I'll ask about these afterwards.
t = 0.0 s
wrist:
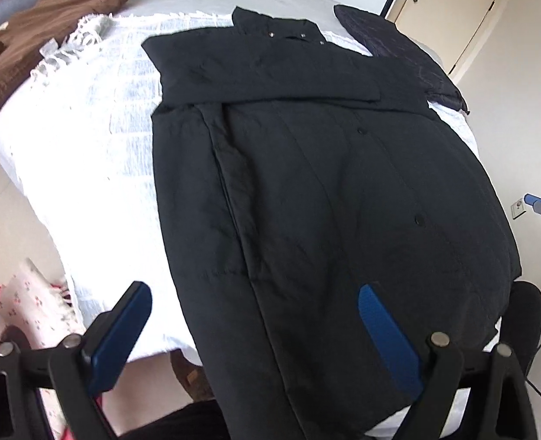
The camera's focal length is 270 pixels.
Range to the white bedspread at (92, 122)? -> Maybe 272mm.
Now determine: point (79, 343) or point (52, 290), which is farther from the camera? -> Looks like point (52, 290).
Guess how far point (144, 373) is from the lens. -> That's 650mm.
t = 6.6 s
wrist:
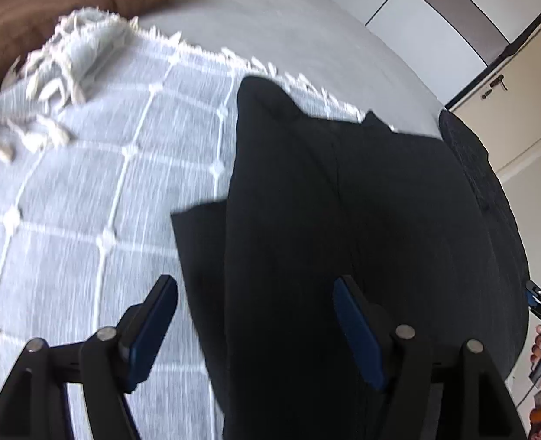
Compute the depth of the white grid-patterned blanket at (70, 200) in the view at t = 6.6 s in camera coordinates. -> I'd estimate 132mm.
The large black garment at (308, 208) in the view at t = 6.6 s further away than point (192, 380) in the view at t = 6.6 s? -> yes
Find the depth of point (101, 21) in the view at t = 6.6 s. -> 162mm or so.
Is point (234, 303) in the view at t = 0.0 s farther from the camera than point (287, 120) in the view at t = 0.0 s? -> no
